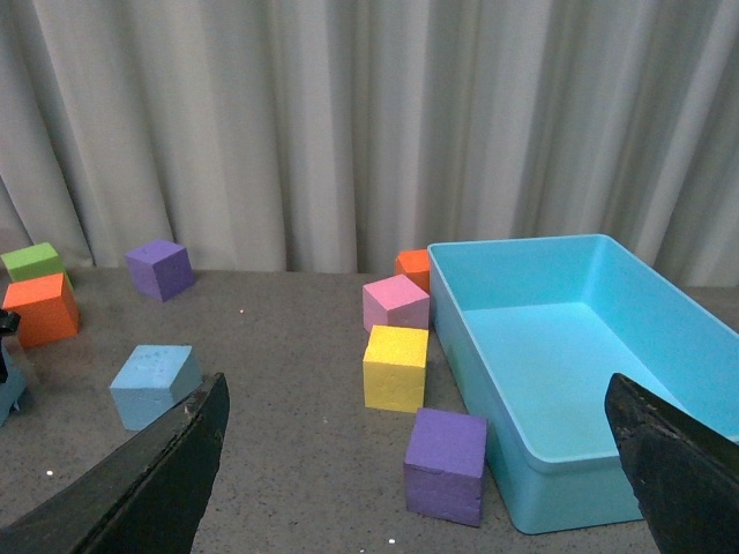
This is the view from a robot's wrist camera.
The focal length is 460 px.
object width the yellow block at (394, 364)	5.8cm
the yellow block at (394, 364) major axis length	8.2cm
